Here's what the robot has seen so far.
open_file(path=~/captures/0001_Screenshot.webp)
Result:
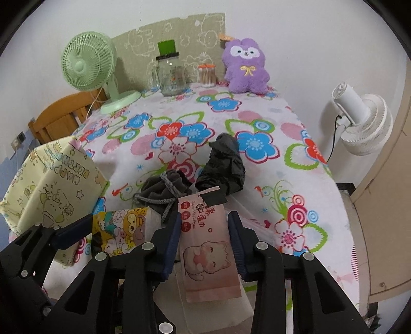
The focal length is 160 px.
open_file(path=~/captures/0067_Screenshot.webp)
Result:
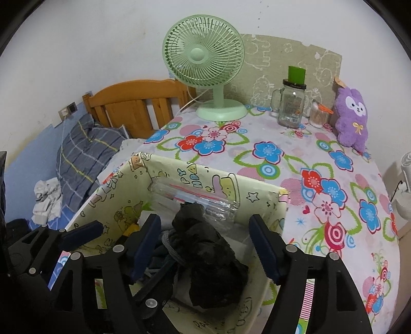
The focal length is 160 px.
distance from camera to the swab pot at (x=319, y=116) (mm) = 389
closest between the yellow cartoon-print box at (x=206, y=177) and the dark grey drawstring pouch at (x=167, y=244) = dark grey drawstring pouch
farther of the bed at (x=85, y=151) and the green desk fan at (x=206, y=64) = bed
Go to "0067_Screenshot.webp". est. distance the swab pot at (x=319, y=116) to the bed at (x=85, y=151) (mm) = 1138
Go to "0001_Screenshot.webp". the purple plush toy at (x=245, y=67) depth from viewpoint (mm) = 367
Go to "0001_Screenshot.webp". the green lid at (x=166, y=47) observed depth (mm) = 339
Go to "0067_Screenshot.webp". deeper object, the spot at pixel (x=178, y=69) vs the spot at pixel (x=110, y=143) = spot at pixel (x=110, y=143)
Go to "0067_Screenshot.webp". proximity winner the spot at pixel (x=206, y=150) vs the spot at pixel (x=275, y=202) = spot at pixel (x=275, y=202)
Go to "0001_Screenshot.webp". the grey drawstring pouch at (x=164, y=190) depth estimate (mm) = 168
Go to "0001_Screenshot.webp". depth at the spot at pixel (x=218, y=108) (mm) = 354
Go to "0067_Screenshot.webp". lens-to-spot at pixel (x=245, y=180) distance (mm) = 156
